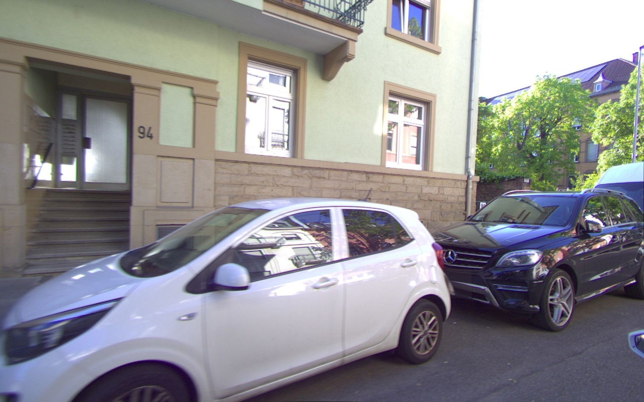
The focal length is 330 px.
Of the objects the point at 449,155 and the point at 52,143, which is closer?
the point at 52,143

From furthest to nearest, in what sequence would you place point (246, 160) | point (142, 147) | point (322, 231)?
point (246, 160), point (142, 147), point (322, 231)

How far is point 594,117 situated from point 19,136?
28960 mm

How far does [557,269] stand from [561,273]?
0.16 ft

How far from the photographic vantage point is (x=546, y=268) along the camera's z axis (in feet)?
12.8

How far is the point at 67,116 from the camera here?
24.4 feet

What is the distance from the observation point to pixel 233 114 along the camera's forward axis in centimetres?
635

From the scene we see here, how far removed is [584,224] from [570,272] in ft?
2.53

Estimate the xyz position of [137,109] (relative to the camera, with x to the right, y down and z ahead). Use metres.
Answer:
(-3.07, -1.49, 5.43)

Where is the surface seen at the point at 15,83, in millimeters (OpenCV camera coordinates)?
(-4399, -1638, 4701)

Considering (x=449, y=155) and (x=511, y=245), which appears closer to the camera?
(x=511, y=245)

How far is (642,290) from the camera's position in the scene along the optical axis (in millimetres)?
5362

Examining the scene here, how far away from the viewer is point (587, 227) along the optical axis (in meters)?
4.57

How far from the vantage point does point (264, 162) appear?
6678 millimetres

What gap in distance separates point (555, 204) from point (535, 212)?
0.56 meters

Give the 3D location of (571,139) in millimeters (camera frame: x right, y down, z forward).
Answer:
(28726, -7167, 38410)

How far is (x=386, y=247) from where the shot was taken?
2.92 m

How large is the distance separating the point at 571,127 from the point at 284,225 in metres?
46.3

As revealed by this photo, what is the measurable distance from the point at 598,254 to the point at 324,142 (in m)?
5.15

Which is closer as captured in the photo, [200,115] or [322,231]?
[322,231]

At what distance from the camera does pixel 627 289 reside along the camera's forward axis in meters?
5.43

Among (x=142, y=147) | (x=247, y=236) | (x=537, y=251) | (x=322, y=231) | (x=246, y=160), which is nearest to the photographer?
(x=247, y=236)

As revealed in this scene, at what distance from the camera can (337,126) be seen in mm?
7542
